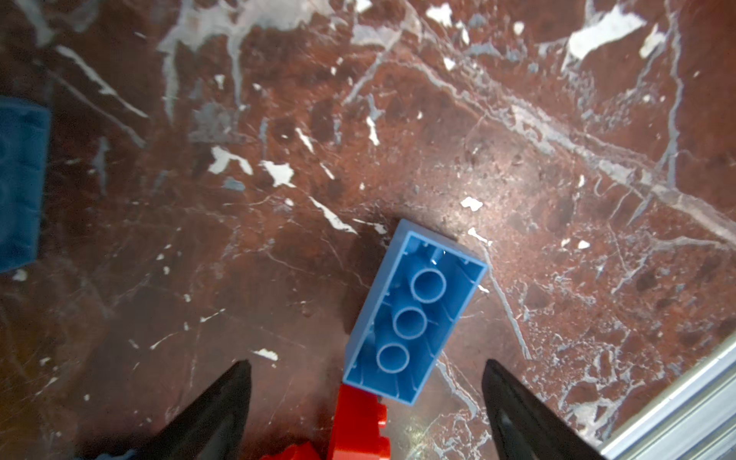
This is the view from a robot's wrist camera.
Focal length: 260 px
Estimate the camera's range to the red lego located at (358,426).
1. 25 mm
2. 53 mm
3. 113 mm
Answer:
3.
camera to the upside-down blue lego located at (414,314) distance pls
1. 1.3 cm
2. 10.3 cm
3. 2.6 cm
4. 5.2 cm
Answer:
2.
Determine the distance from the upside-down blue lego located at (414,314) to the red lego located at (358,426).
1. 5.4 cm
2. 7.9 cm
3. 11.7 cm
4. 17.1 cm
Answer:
1.
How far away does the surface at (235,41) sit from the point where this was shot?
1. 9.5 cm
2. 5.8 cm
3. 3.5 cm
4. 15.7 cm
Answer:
1.
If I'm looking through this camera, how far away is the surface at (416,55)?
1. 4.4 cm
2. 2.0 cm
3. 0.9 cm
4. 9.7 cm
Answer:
4.
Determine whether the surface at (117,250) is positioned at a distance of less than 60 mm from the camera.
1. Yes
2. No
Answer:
2.
